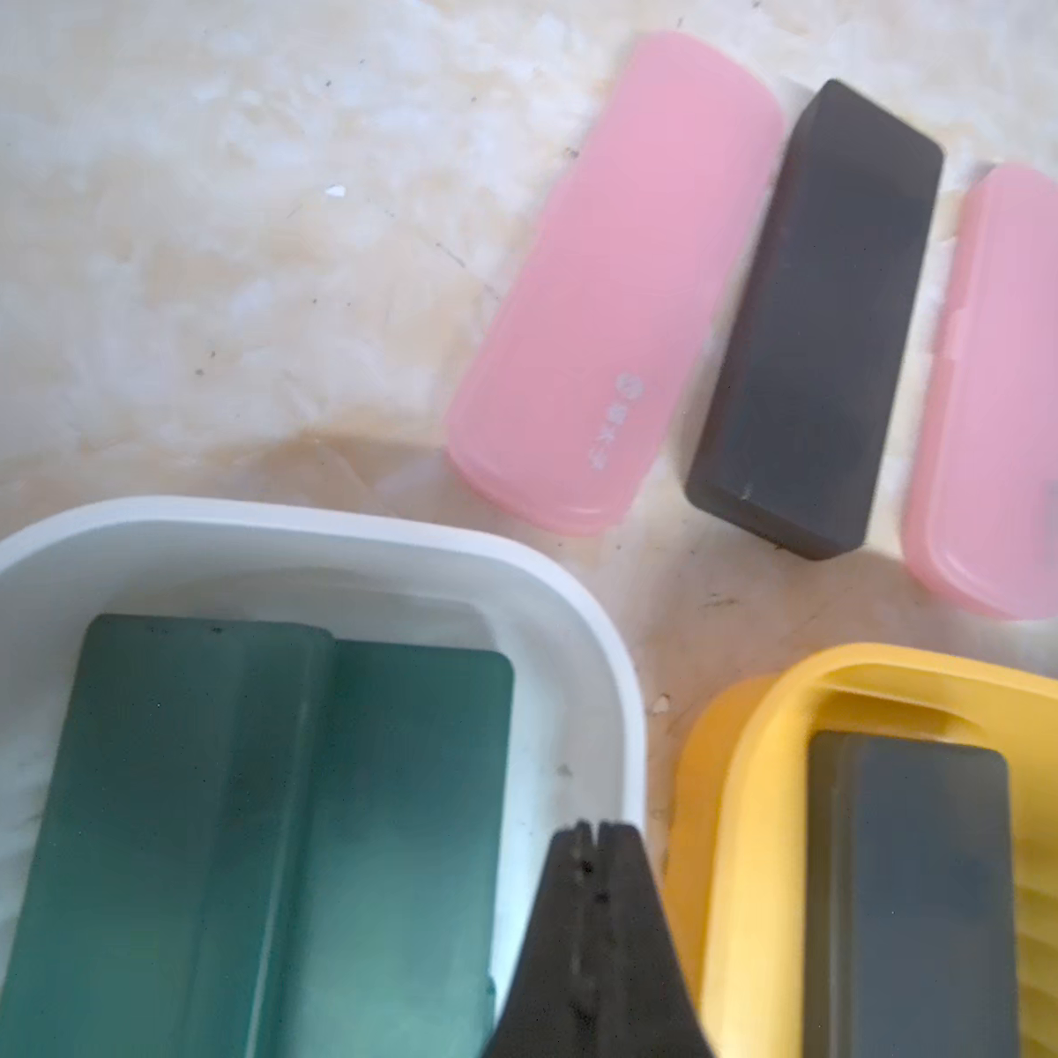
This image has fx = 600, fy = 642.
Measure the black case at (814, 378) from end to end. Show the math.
Actual size ≈ 19.0 cm
Edges: (766, 539), (893, 117)
Apparent size = √((893 − 766)² + (539 − 117)²) = 441 px
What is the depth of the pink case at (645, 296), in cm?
22.6
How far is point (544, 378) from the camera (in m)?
0.213
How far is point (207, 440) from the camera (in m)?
0.199
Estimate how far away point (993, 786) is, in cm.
21.4
